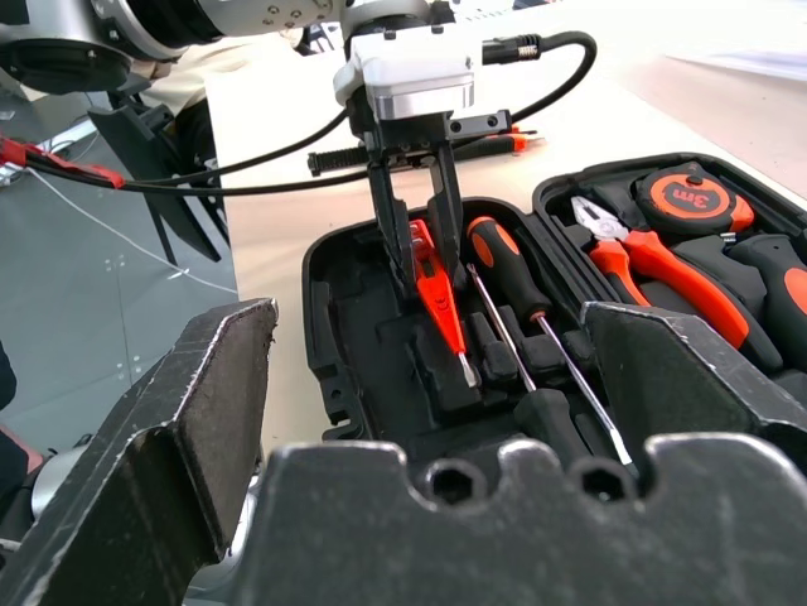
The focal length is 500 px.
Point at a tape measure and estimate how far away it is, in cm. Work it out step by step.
Position in the image: (682, 201)
Edges: (637, 199), (744, 199)
Size in the image = 744 - 637 = 107 px
Physical size: about 6.3 cm
Distance from the camera = focal length * physical size / size in the image = 500 * 6.3 / 107 = 29.4 cm
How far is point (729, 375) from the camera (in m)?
0.063
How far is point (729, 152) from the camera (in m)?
0.383
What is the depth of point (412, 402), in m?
0.249
